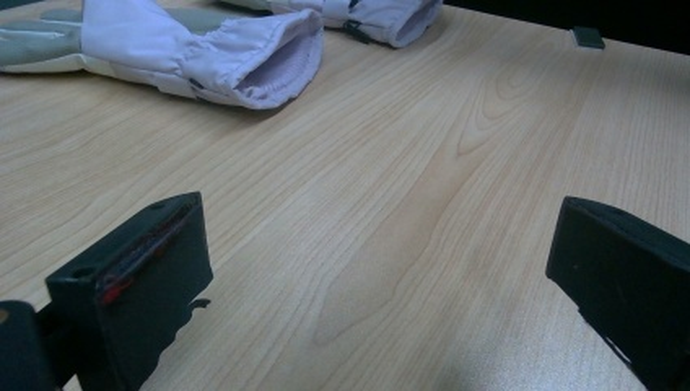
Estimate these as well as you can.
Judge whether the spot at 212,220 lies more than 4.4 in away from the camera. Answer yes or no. yes
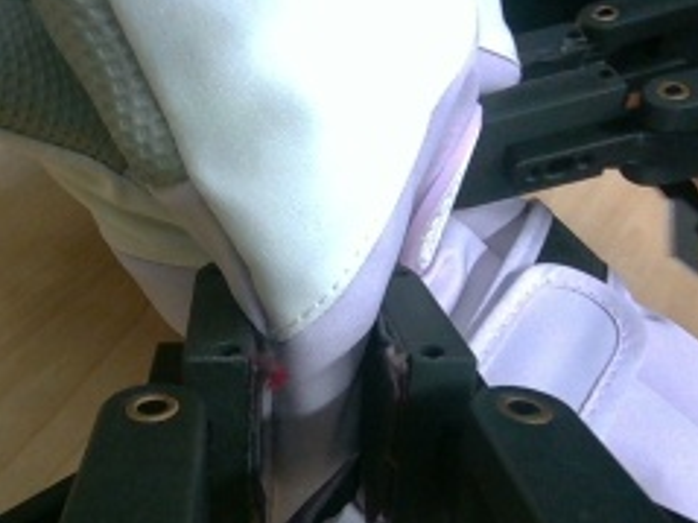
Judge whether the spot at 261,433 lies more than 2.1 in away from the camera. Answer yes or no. yes
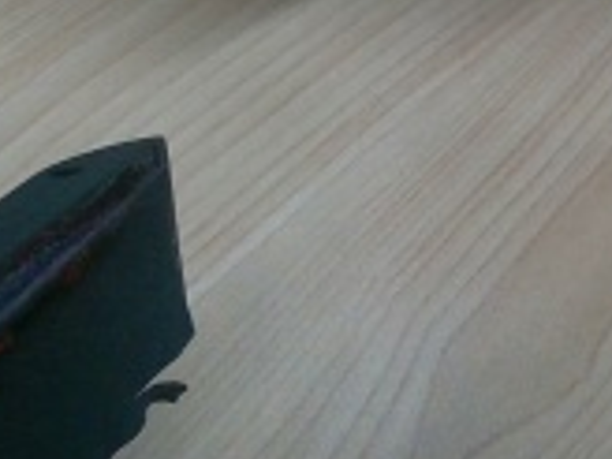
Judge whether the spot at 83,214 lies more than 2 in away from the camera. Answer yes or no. yes
